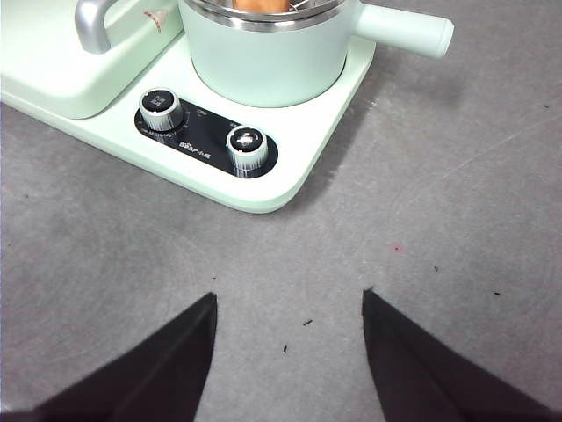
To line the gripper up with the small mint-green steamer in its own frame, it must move 7 cm up.
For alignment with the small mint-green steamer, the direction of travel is left.
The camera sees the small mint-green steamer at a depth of 32 cm.
